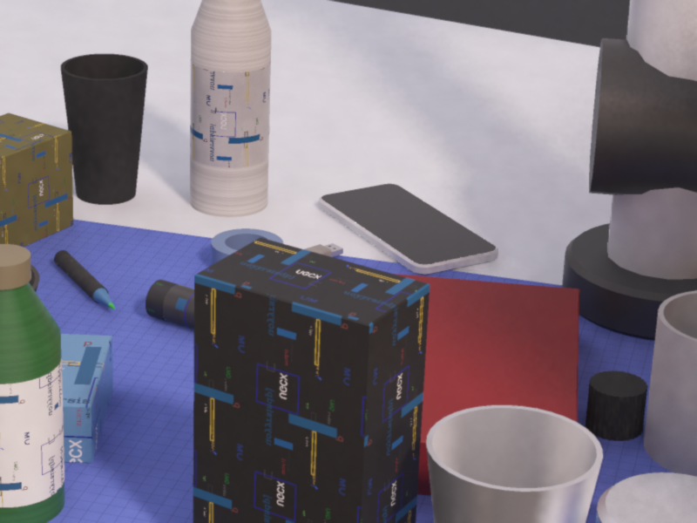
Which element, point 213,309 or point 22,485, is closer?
point 213,309

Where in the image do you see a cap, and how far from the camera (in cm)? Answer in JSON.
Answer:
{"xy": [616, 405], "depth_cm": 114.6}

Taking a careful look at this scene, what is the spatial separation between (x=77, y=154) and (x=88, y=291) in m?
0.185

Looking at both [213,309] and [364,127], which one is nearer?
[213,309]

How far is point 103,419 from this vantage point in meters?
1.149

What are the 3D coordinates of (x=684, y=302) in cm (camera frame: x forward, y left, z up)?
(114.6, -20.0, -2.5)

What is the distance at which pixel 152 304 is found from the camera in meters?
1.273

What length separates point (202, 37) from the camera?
140.8 centimetres

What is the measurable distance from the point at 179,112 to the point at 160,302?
0.432 metres

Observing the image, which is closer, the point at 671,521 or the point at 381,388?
the point at 381,388

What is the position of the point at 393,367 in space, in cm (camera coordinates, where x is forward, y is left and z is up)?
(94.1, -2.2, -5.2)

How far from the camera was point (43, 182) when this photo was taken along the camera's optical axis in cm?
138.9

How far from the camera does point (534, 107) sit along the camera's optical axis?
1.720m

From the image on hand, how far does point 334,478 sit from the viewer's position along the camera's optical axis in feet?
3.119

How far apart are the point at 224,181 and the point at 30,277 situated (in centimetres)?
45.0

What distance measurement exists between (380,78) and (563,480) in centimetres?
84.7

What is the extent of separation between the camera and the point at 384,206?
146.6 centimetres

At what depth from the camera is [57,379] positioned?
1024mm

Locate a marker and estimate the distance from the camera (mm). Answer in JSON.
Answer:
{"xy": [83, 278], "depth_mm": 1318}
